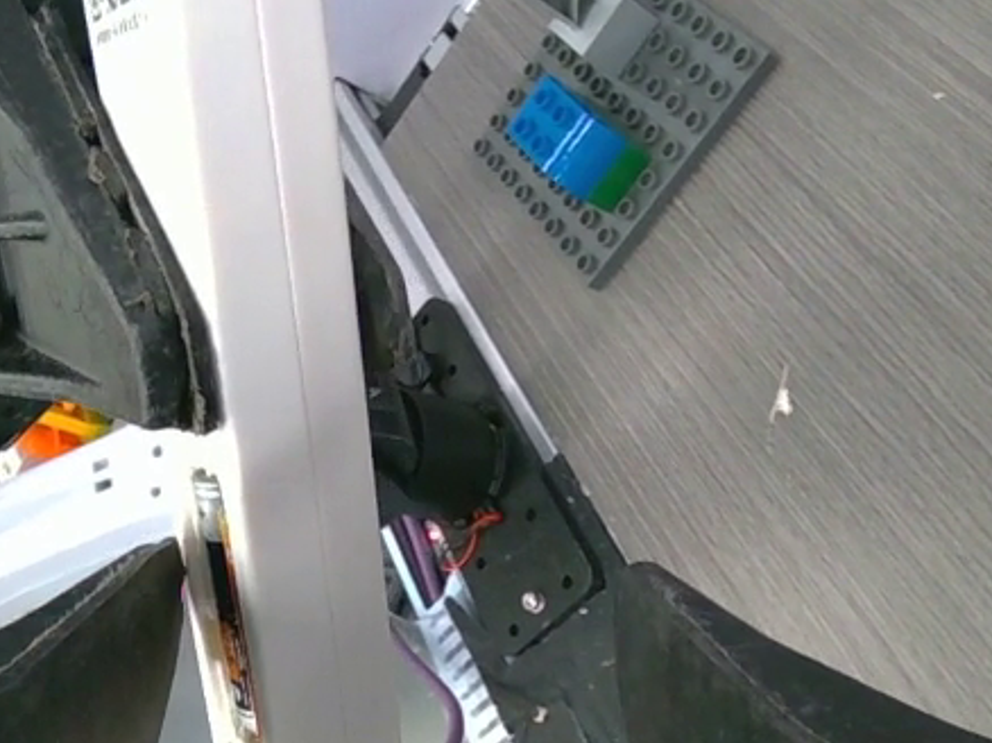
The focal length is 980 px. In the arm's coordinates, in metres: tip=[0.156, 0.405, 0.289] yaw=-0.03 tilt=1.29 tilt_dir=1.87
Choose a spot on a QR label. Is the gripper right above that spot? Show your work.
QR label: pixel (109, 3)
Spot straight below the gripper: (393, 571)
Offset right in the picture ≈ 0.016 m, ignoring height (the point only appears left of the landing spot because of the viewpoint)
Offset up in the picture ≈ 0.060 m
Picture right, in the arm's axes = (cos(yaw), sin(yaw)) = (cos(-0.03), sin(-0.03)) = (1.000, -0.030)
Picture up, in the arm's axes = (-sin(yaw), cos(yaw)) = (0.030, 1.000)
Move = offset right × picture right + offset up × picture up = 0.016 × (1.000, -0.030) + 0.060 × (0.030, 1.000) = (0.018, 0.060) m
Target = tip + move = (0.156, 0.405) + (0.018, 0.060) = (0.174, 0.465) m
Length of the move = √(0.018² + 0.060²) = 0.063 m
Lined up (within 0.02 m)? 0.063 ≥ 0.02, so no
